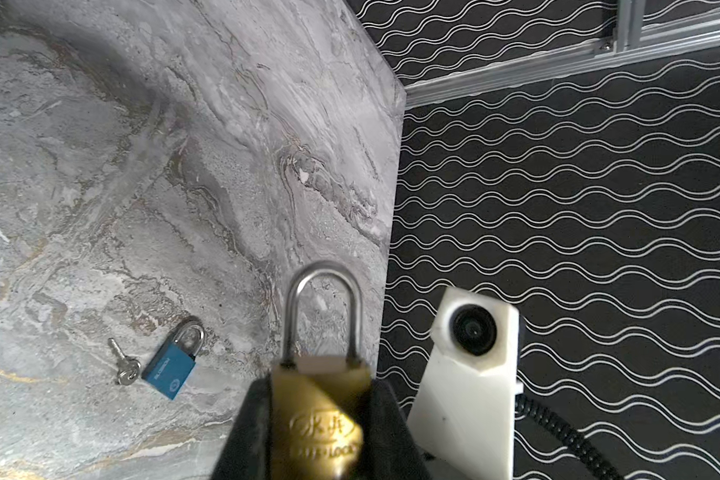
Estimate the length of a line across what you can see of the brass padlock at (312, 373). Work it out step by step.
Actual span ≈ 2.4 cm
Edges: (271, 373), (370, 373)
Span in the image = 370 − 271 = 99 px
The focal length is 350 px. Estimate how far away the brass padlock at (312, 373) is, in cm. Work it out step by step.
Depth = focal length × actual span ÷ span in the image = 350 × 2.4 ÷ 99 = 8.5 cm
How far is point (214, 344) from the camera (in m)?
0.373
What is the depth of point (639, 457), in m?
0.446
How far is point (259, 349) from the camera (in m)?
0.423
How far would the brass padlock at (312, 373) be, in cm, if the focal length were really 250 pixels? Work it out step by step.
Depth = focal length × actual span ÷ span in the image = 250 × 2.4 ÷ 99 = 6.1 cm
